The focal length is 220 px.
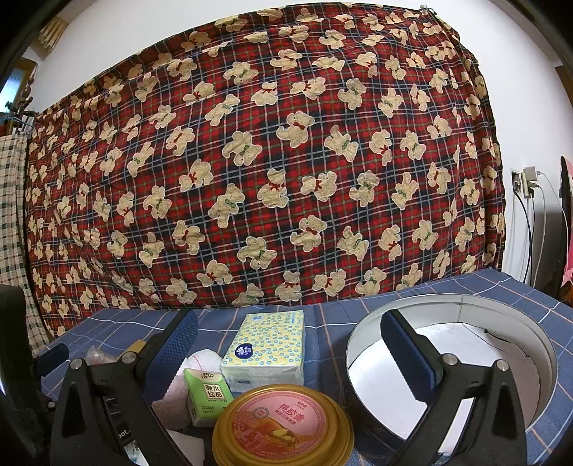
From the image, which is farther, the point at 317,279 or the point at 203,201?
the point at 317,279

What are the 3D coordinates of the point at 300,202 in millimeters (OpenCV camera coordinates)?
(23, -86, 423)

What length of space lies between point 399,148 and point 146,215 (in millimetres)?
577

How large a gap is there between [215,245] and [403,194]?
1.384 ft

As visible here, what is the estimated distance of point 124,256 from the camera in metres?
0.42

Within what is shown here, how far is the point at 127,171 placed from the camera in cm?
37.9

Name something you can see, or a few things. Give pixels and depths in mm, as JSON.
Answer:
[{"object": "pink label", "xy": [283, 427], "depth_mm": 129}, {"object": "small green tissue packet", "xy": [208, 394], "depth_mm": 180}]

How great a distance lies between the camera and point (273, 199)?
0.42 meters

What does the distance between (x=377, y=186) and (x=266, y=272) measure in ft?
0.98

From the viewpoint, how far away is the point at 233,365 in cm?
21.8

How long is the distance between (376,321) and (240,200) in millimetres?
318

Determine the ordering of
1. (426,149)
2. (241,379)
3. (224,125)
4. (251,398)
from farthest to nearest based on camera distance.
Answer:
(426,149) > (224,125) > (241,379) > (251,398)

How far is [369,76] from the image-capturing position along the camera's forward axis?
1.175 feet

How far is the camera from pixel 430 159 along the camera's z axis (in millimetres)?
415

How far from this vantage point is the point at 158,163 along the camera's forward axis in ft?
1.25

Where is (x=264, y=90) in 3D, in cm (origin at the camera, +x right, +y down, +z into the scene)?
(-5.2, -32.8, 37.5)

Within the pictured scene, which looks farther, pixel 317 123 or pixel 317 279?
pixel 317 279

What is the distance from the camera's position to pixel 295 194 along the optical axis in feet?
1.37
